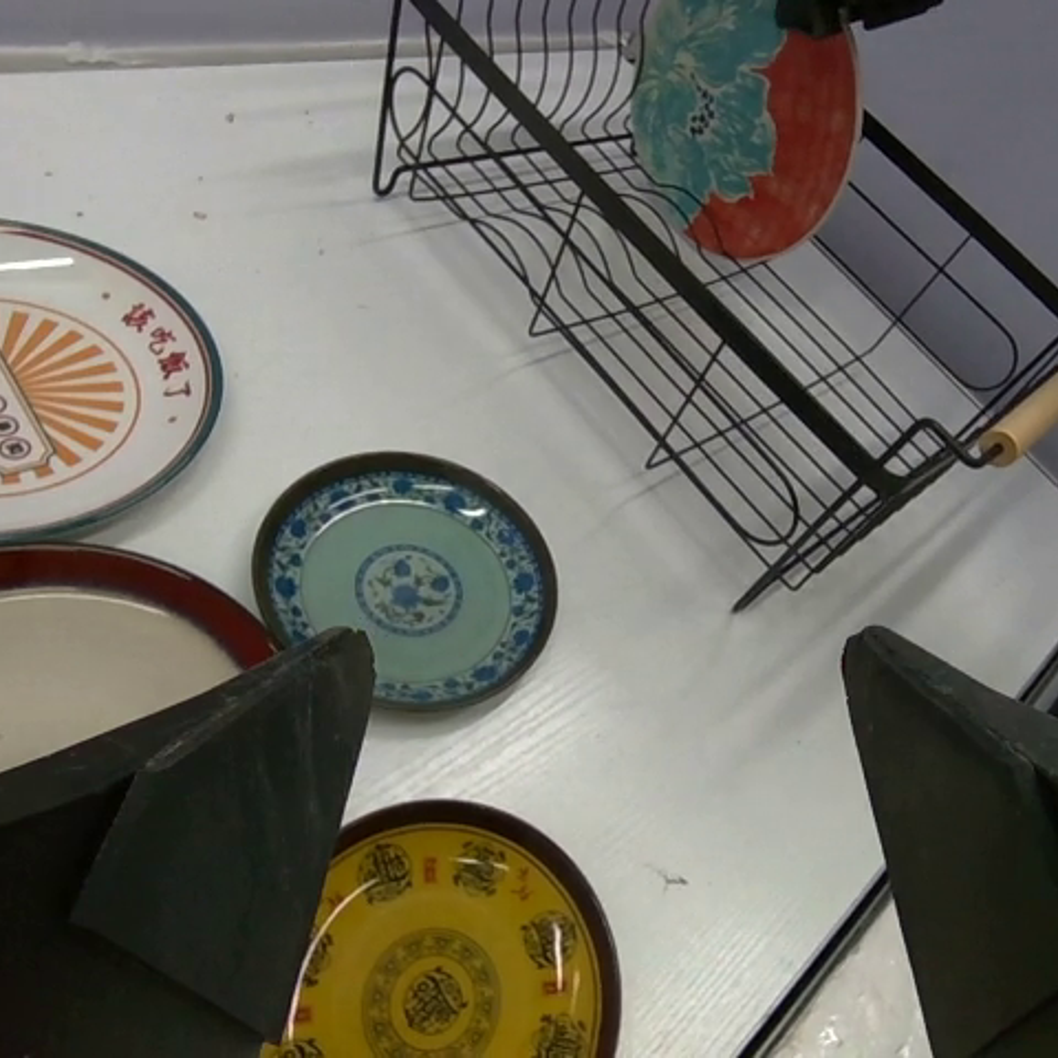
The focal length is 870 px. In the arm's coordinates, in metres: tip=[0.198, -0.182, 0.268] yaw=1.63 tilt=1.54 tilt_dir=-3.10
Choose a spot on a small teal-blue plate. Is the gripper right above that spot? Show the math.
Small teal-blue plate: pixel (393, 545)
Where the gripper would land: (378, 947)
Gap right in the picture ≈ -0.026 m
Gap up in the picture ≈ 0.192 m
Picture right, in the arm's axes = (cos(yaw), sin(yaw)) = (cos(1.63), sin(1.63)) = (-0.059, 0.998)
Picture up, in the arm's axes = (-sin(yaw), cos(yaw)) = (-0.998, -0.059)
Move = gap right * picture right + gap up * picture up = -0.026 * (-0.059, 0.998) + 0.192 * (-0.998, -0.059) = (-0.190, -0.037) m
Goal = tip + move = (0.198, -0.182) + (-0.190, -0.037) = (0.008, -0.219) m
Distance to move = sqrt((-0.190)^2 + (-0.037)^2) = 0.194 m
Lined up (within 0.02 m)? 0.194 >= 0.02, so no
